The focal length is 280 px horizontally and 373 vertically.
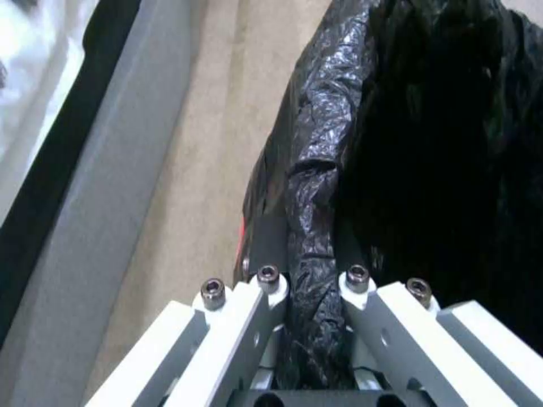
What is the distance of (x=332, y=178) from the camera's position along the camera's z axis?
0.109 meters

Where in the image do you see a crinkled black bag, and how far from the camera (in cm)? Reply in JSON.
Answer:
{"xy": [430, 147], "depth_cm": 18.6}

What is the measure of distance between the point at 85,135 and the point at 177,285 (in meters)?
0.249

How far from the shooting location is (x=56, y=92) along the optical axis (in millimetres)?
364

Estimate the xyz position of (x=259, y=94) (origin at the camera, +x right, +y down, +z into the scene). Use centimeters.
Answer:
(-3.5, -21.2, 70.4)

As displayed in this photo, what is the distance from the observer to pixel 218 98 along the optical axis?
73.5 cm

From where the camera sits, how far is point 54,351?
0.416m

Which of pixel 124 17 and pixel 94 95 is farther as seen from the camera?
pixel 124 17

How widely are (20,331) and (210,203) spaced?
0.331m

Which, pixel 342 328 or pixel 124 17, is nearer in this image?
pixel 342 328

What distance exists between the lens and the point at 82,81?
1.467 feet

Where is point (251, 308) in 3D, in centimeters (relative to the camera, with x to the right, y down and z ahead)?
(-0.6, 2.3, 8.4)

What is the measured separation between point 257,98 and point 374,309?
65.8 cm

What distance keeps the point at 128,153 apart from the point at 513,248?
1.927 ft

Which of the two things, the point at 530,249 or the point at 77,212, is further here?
the point at 77,212

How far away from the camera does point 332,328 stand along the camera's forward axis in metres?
0.090

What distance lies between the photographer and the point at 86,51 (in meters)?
0.454

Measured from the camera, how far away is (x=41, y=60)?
1.090ft
